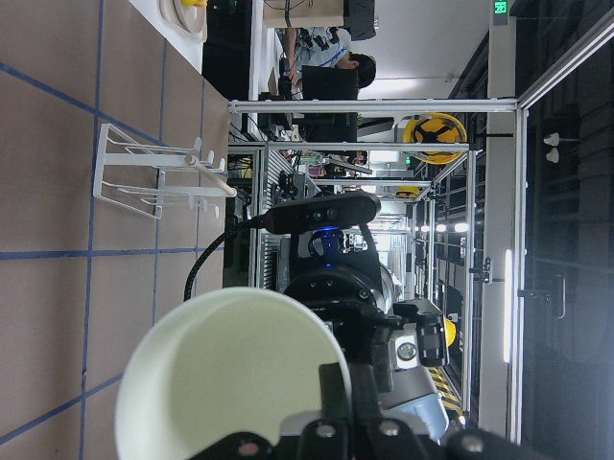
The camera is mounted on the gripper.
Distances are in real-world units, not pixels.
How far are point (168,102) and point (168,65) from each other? 8.1 cm
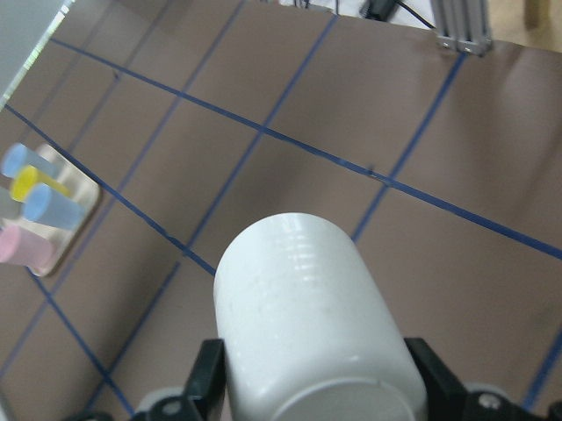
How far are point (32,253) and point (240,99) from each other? 49.8 cm
